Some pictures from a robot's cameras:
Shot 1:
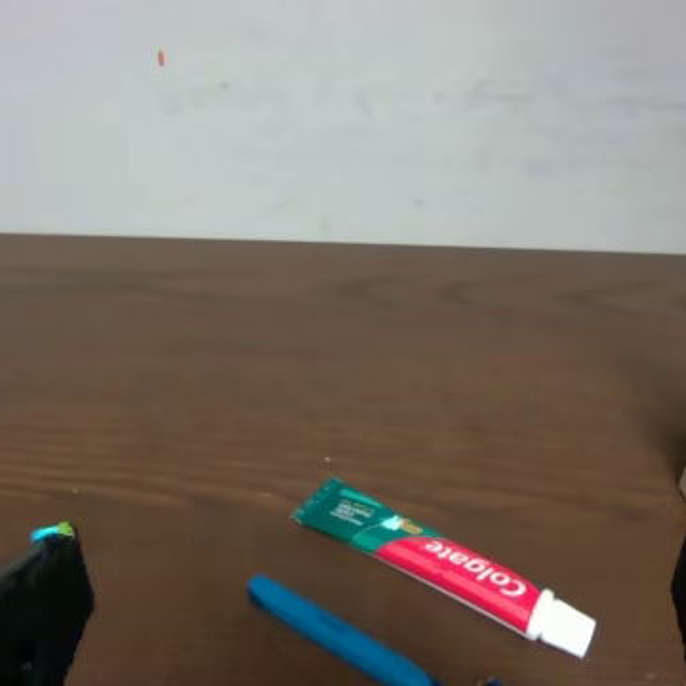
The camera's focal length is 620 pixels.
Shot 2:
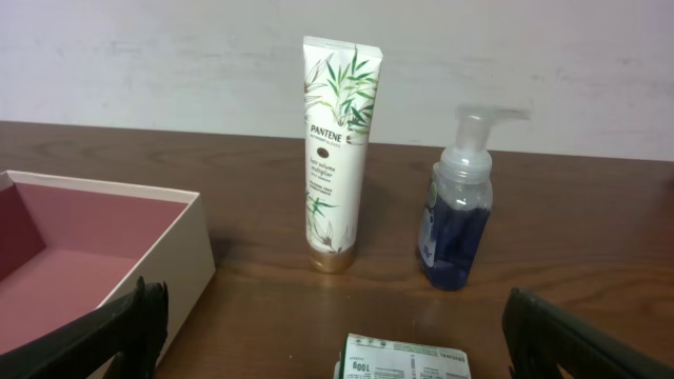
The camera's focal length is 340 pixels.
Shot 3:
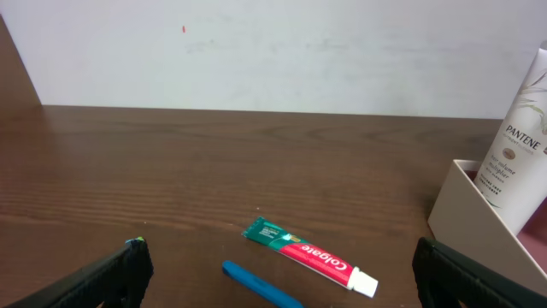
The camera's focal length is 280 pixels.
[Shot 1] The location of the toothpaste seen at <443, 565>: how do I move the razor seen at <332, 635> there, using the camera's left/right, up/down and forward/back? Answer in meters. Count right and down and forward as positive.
0.048, -0.019, 0.027
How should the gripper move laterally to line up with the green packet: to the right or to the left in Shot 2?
right
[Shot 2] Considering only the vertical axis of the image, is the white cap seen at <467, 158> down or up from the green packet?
up
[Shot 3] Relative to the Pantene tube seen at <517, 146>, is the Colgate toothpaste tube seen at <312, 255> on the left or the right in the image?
left
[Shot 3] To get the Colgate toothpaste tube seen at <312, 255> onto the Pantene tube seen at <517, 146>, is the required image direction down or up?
up
